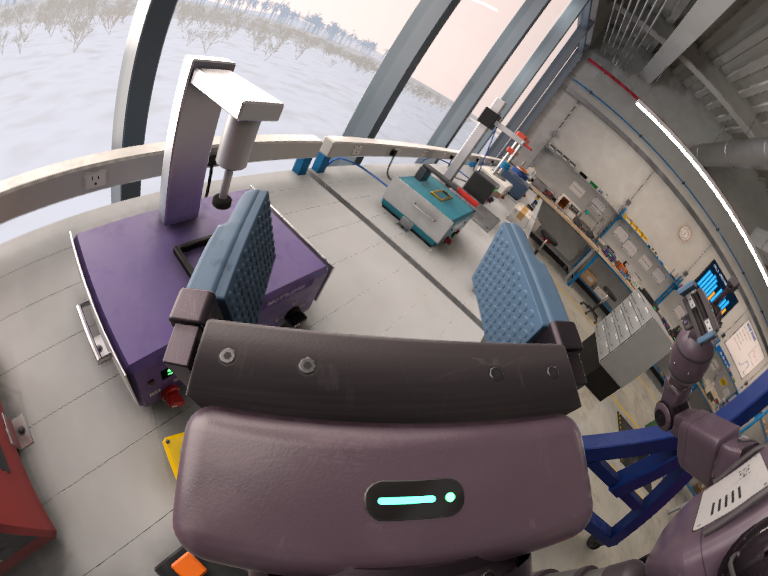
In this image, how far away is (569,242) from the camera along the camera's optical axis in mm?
5216

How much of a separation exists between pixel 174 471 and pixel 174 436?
0.04m

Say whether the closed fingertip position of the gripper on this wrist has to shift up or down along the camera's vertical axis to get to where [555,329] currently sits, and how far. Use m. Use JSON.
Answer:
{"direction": "down", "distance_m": 0.035}

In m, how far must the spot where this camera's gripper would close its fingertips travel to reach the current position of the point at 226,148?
0.23

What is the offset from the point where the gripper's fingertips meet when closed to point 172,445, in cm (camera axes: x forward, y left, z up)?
(12.3, 23.2, -19.4)

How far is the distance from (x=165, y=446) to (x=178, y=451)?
0.02 m

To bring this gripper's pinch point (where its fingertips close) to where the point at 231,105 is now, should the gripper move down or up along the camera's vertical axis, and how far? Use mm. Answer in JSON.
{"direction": "up", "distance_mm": 142}

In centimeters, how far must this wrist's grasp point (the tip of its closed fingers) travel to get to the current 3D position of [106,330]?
32.7

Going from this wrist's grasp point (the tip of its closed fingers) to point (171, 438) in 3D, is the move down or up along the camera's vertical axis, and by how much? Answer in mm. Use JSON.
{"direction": "down", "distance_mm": 189}

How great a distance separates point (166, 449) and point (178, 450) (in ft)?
0.05

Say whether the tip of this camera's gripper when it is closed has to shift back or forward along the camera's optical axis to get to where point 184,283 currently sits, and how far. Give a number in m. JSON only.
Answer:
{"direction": "forward", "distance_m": 0.199}

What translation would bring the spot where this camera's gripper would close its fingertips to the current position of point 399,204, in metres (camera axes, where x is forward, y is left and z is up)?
(0.840, -0.050, 0.247)

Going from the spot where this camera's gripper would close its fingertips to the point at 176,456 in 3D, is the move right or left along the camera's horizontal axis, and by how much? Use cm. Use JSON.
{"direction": "left", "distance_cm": 22.5}

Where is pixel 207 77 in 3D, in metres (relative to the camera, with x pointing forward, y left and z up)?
(0.226, 0.179, 0.213)

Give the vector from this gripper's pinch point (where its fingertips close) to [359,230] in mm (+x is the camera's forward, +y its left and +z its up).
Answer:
(714, 68, 138)

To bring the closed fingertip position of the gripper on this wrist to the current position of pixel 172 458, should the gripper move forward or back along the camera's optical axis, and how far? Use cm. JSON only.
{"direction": "forward", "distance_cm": 11.4}

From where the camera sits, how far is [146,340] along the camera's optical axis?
0.844 ft

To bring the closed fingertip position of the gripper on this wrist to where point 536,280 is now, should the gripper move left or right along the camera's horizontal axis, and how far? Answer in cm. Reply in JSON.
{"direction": "right", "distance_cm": 5.4}

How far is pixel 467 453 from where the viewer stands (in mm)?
54

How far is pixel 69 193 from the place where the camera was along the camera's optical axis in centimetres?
32.1
